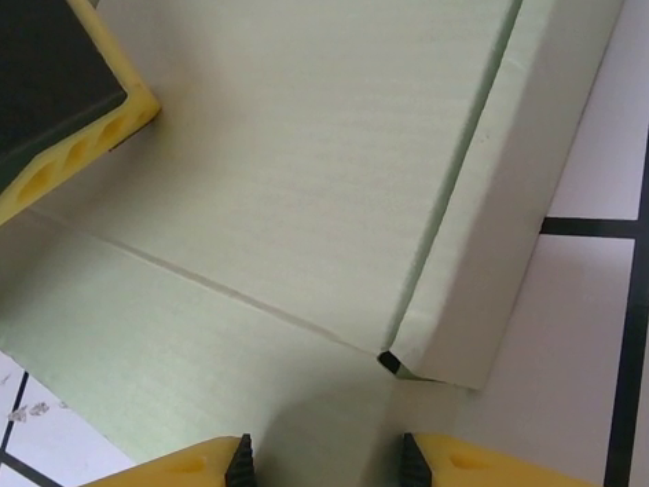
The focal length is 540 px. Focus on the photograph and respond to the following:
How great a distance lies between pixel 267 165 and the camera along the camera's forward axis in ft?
0.370

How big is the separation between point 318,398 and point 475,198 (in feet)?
0.135

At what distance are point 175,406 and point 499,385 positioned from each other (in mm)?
67

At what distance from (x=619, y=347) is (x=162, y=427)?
9.1cm

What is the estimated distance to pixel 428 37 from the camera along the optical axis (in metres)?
0.100

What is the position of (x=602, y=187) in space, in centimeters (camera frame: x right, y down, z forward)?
(5.8, -1.2, 11.4)

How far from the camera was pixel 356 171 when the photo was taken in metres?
0.100

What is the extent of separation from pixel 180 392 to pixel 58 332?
0.159ft

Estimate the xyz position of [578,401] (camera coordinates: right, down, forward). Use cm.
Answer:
(4.9, 3.0, 10.4)

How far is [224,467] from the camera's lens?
0.076 meters

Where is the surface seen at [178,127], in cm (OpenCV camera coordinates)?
(-3.6, -2.8, 13.4)

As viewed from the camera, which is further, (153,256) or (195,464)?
(153,256)

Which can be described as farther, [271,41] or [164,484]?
[271,41]

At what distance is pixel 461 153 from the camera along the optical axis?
0.090m

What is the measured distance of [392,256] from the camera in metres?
0.090

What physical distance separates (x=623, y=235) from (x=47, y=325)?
13.8cm

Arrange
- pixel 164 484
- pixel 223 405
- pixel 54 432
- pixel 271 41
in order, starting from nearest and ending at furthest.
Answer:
pixel 164 484, pixel 223 405, pixel 271 41, pixel 54 432

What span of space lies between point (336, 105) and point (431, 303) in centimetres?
4.5

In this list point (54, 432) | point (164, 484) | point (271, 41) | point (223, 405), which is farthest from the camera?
point (54, 432)

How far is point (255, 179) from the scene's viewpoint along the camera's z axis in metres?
0.114

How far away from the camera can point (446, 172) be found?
90 mm

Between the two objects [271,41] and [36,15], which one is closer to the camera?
[36,15]

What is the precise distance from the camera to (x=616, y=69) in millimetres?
120
